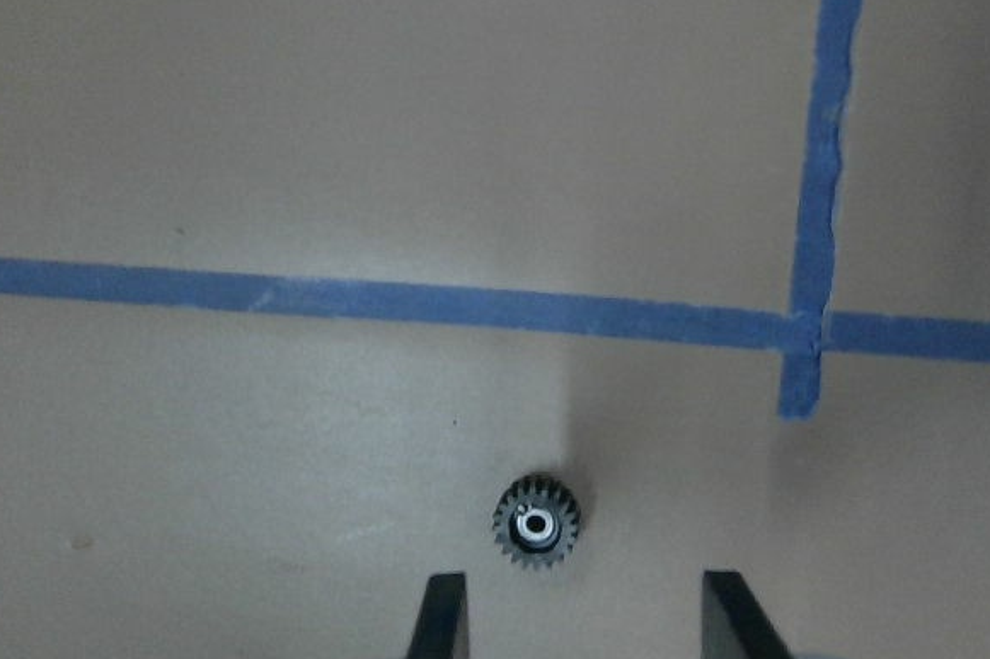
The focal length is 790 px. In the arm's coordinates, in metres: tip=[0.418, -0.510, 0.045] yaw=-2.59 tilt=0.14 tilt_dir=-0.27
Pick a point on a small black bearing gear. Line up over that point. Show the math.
Small black bearing gear: at (539, 518)
Where the gripper would land: (590, 549)
Gap right in the image ≈ -0.013 m
Gap up in the image ≈ 0.010 m
Image right, in the arm's axes = (cos(yaw), sin(yaw)) = (cos(-2.59), sin(-2.59)) = (-0.852, -0.524)
Image up, in the arm's axes = (-sin(yaw), cos(yaw)) = (0.524, -0.852)
Move = gap right * image right + gap up * image up = -0.013 * (-0.852, -0.524) + 0.010 * (0.524, -0.852) = (0.016, -0.002) m
Goal = tip + move = (0.418, -0.510) + (0.016, -0.002) = (0.434, -0.512) m
Length of the move = sqrt(0.016^2 + (-0.002)^2) = 0.016 m
Lined up already (within 0.02 m)? 0.016 < 0.02, so yes
